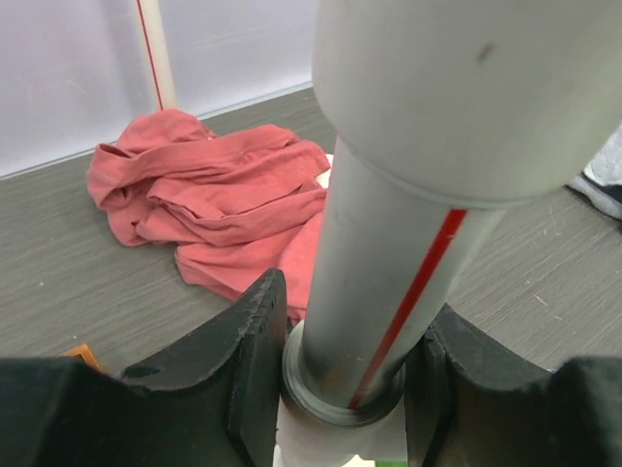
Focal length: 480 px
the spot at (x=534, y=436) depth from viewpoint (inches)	1.8
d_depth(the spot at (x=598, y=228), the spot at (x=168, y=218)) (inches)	3.9
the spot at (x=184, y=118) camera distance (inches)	19.8
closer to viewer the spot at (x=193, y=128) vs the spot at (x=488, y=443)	spot at (x=488, y=443)
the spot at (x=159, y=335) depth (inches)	18.3
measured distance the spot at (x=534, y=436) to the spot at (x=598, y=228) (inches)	25.7
